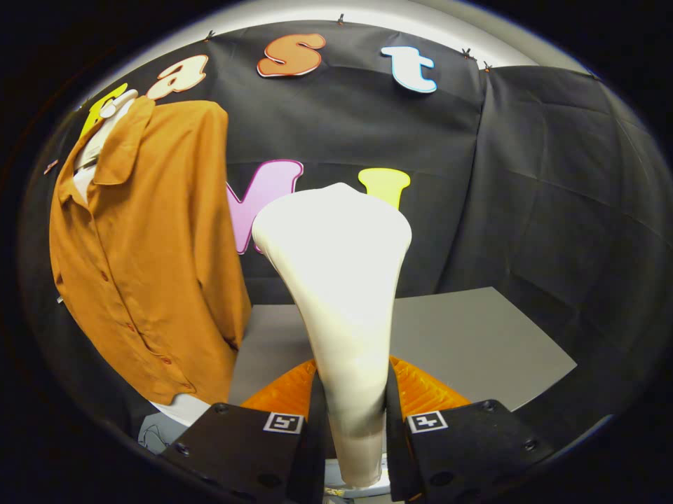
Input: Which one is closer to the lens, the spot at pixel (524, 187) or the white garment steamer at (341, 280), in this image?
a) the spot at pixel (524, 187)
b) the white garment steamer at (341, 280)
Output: b
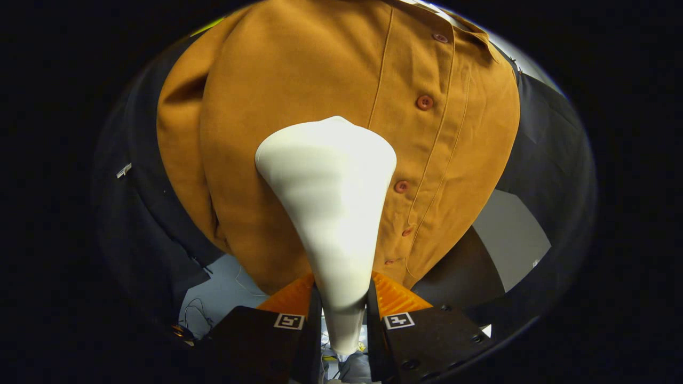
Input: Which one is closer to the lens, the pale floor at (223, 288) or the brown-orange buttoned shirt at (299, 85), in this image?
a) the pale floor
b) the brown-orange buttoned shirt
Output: b
